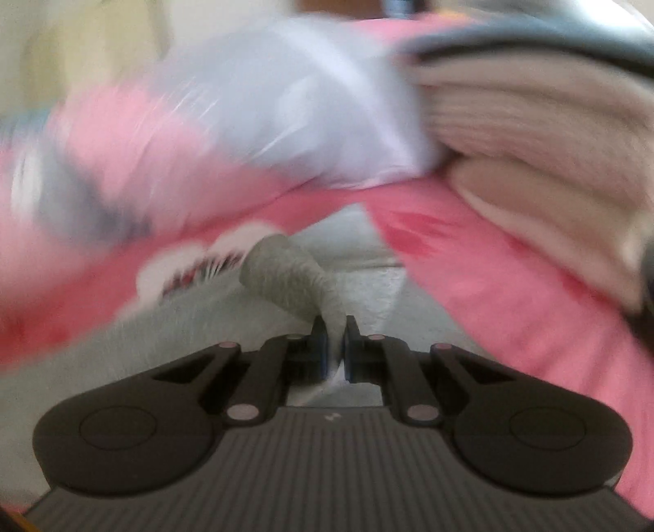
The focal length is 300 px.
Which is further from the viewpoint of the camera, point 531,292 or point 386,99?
point 386,99

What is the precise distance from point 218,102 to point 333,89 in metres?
0.120

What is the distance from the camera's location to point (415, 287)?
0.798ft

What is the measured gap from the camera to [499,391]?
0.059 meters

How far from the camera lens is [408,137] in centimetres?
32.6

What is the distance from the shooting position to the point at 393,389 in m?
0.067

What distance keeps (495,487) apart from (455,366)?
42 millimetres

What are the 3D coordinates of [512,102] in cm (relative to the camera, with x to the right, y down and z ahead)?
(14.3, -12.8, 18.7)

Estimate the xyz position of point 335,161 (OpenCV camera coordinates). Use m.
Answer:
(0.003, -0.114, 0.329)

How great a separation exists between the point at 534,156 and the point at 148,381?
0.923 feet

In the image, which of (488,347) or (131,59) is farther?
(131,59)

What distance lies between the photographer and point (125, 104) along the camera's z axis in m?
0.269

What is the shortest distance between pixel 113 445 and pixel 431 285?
23.8 cm

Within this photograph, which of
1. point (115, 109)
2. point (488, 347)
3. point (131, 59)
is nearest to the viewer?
point (488, 347)

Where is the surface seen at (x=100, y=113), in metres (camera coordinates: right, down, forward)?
(-0.293, -0.188, 0.264)

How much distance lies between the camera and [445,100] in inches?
10.88

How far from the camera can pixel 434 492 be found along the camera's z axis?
3.6 centimetres

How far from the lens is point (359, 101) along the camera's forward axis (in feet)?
0.959

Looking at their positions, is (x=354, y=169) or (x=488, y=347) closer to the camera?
(x=488, y=347)

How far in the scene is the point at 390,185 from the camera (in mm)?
400

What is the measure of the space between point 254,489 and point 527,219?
0.984 feet

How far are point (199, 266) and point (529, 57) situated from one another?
375 mm

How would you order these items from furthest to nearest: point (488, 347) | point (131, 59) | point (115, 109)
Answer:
point (131, 59) > point (115, 109) > point (488, 347)
